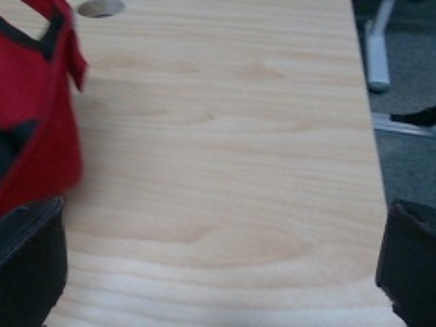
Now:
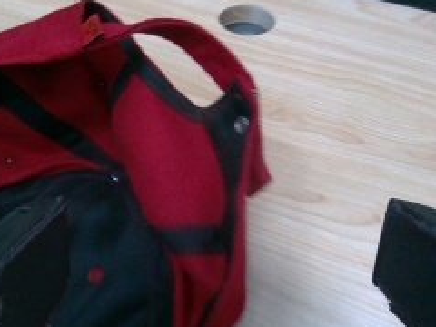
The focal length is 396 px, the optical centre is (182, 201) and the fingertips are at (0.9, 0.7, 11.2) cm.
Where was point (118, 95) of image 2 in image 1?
out of view
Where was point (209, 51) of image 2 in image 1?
out of view
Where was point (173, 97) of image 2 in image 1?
[10, 31]
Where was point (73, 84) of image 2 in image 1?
out of view
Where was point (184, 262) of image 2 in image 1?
[29, 145]
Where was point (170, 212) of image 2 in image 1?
[15, 113]
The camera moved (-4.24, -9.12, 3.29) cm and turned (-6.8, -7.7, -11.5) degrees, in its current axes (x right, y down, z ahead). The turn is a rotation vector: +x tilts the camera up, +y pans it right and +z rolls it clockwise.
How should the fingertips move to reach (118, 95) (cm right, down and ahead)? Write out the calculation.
Match in image 1: out of view, so can't triangulate
Depth by eye ≈ 20.3 cm
Right of the camera = (x − centre x) × depth ÷ focal length = (118 − 182) × 20.3 ÷ 396 = -3.3 cm
Down from the camera = (y − centre y) × depth ÷ focal length = (95 − 201) × 20.3 ÷ 396 = -5.4 cm
Offset = (right, down, depth) − fingertips = (-3.3, -5.4, 20.3) − (0.9, 0.7, 11.2) = (-4.2, -6.1, 9.1) cm
If I closed now, would that point be between the fingertips? no
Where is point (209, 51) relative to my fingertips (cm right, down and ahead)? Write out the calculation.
Match in image 1: out of view, so can't triangulate
Depth by eye ≈ 18.6 cm
Right of the camera = (x − centre x) × depth ÷ focal length = (209 − 182) × 18.6 ÷ 396 = 1.3 cm
Down from the camera = (y − centre y) × depth ÷ focal length = (51 − 201) × 18.6 ÷ 396 = -7.0 cm
Offset = (right, down, depth) − fingertips = (1.3, -7.0, 18.6) − (0.9, 0.7, 11.2) = (0.4, -7.7, 7.4) cm
If I closed now, would that point be between the fingertips? no
